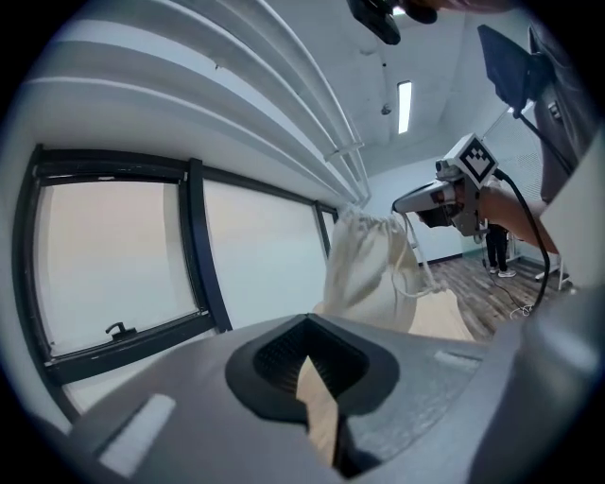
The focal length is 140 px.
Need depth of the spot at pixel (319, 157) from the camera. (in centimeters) 137.1 cm.
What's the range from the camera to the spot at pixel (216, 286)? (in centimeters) 63.9 cm.
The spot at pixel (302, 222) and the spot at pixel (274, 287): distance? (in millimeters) 908 mm.
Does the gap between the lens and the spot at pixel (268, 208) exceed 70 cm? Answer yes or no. Yes.
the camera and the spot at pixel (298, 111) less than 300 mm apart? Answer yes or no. No.
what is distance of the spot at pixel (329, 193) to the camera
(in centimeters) 187.9 cm.
